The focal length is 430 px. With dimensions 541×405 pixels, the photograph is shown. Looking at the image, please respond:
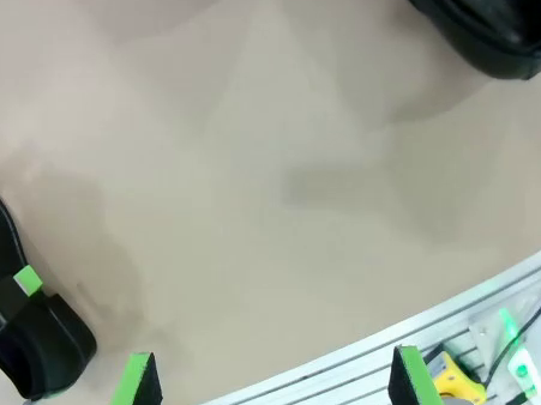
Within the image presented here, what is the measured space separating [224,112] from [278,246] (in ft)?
0.372

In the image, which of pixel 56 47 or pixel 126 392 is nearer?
pixel 126 392

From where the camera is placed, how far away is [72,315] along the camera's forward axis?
1.286 feet

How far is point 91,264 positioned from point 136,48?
0.200m

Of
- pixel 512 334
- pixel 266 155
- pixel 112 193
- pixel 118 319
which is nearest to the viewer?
pixel 266 155

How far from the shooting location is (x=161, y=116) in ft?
1.104

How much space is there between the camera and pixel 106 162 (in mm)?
355

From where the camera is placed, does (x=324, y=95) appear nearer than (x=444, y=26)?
No

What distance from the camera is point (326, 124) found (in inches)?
12.43

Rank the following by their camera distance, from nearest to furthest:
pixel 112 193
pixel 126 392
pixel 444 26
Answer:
1. pixel 126 392
2. pixel 444 26
3. pixel 112 193

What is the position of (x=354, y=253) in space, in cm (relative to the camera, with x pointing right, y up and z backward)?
(6.6, -3.9, -33.5)

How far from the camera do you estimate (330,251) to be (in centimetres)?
33.9

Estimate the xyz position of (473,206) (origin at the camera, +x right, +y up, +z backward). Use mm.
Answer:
(155, -1, -309)

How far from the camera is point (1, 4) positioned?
336mm

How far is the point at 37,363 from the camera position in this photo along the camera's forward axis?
32.6 cm

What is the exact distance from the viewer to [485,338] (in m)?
0.460

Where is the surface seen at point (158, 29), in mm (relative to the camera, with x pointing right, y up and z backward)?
(-87, 138, -319)

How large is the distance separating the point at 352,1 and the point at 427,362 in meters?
0.421

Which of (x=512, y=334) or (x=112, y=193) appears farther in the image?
(x=512, y=334)

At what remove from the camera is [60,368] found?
1.123 feet

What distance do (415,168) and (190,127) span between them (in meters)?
0.175

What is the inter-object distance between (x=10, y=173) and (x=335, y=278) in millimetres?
325

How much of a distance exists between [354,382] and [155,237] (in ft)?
1.073
